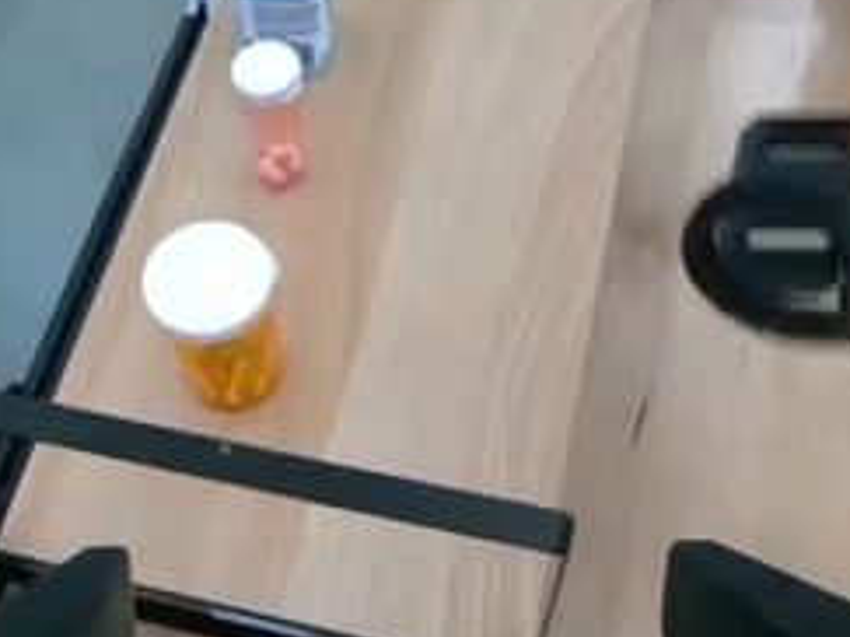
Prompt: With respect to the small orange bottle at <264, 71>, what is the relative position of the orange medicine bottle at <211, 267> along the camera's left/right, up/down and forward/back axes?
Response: left 1.6 centimeters, down 8.0 centimeters, back 4.5 centimeters

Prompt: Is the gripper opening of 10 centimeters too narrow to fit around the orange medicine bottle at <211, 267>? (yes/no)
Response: no

